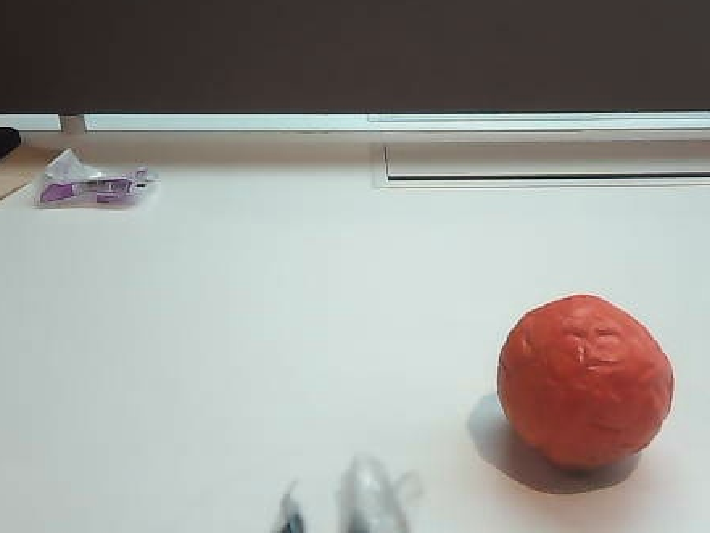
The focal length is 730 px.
Question: how far away is the tabletop at (268,345) from the camera in this shot
A: 1.255 m B: 0.238 m C: 0.721 m D: 0.414 m
Answer: D

Question: Give me the depth of pixel (251,66).
A: 0.342 m B: 0.696 m
Answer: B

Question: Estimate, in the real 3D scene, the distance from the tabletop at (268,345) to pixel (132,34).
A: 0.163 m B: 0.630 m C: 0.256 m D: 0.401 m
Answer: D

Question: Could you estimate how far pixel (174,483) is from the camera?
A: 0.128 m B: 0.204 m C: 0.324 m
Answer: C

Question: Pixel (705,322) is how far from the camera?
A: 0.698 m B: 1.865 m C: 1.141 m D: 0.427 m
Answer: D

Question: Find the depth of pixel (412,284).
A: 0.244 m B: 0.472 m
Answer: B

Question: Is pixel (458,221) or pixel (598,132) the nearer one?
A: pixel (598,132) B: pixel (458,221)
Answer: B

